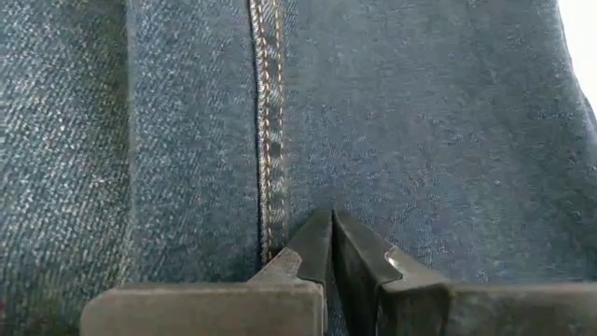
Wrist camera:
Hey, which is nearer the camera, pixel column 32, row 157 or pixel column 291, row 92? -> Pixel column 32, row 157
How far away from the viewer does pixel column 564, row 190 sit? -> 14.0 centimetres
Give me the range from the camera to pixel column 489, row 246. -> 12.6 centimetres
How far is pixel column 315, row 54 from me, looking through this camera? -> 11.8 centimetres
